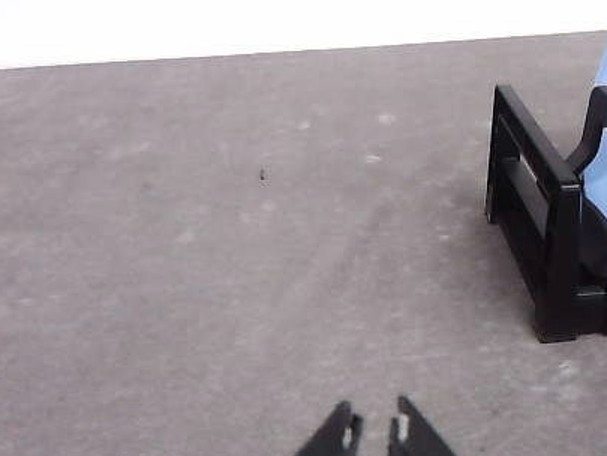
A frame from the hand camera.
Looking at this photo, is the surface at (x=293, y=158) or the surface at (x=336, y=228) farther from where the picture was taken?
Answer: Probably the surface at (x=293, y=158).
Looking at this photo, is the surface at (x=243, y=216) or the surface at (x=342, y=30) farther from where the picture was taken?
Answer: Probably the surface at (x=342, y=30).
How far is the surface at (x=334, y=75) from where the picture was taken?
Answer: The camera is 65.4 centimetres from the surface at (x=334, y=75).
Let me know the depth of the surface at (x=496, y=2).
Answer: That's 70.3 centimetres.
Quick one: depth of the surface at (x=394, y=47)?
Answer: 71.4 centimetres, roughly.
